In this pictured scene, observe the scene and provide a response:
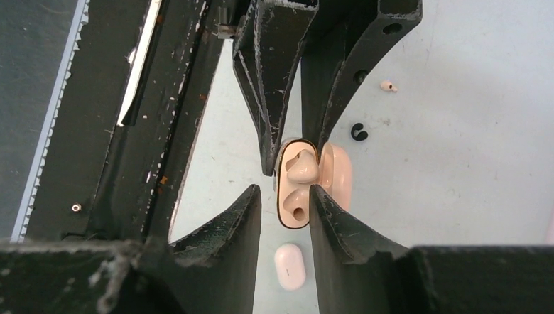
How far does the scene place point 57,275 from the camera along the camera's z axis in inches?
1.32

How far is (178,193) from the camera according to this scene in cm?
39.8

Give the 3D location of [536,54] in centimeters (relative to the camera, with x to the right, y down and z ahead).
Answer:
(48.6, -19.3, 55.1)

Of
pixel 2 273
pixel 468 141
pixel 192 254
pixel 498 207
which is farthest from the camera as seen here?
pixel 498 207

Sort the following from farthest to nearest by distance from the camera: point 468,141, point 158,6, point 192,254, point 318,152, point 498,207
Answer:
point 498,207, point 468,141, point 158,6, point 318,152, point 192,254

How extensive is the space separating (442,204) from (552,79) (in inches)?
13.53

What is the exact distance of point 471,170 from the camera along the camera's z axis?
1.733 ft

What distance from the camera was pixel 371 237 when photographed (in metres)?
0.081

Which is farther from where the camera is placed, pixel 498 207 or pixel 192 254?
pixel 498 207

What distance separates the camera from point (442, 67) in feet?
1.611

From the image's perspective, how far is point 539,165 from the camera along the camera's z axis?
577 mm

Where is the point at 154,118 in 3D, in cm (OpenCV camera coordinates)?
(-14.8, -4.6, 37.3)

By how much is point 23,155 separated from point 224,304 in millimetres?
384

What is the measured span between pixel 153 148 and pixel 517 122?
62.6 centimetres

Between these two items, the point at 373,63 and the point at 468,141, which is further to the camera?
the point at 468,141

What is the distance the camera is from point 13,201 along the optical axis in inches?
13.35

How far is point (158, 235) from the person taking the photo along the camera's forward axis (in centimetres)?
39.6

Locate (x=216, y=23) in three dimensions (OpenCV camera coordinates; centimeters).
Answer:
(-7.7, -17.2, 39.1)

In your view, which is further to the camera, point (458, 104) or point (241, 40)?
point (458, 104)

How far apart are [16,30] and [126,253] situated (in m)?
0.415

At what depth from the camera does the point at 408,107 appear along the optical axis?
0.479m

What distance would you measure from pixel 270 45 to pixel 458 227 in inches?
21.44

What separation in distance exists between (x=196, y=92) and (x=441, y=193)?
1.403 ft
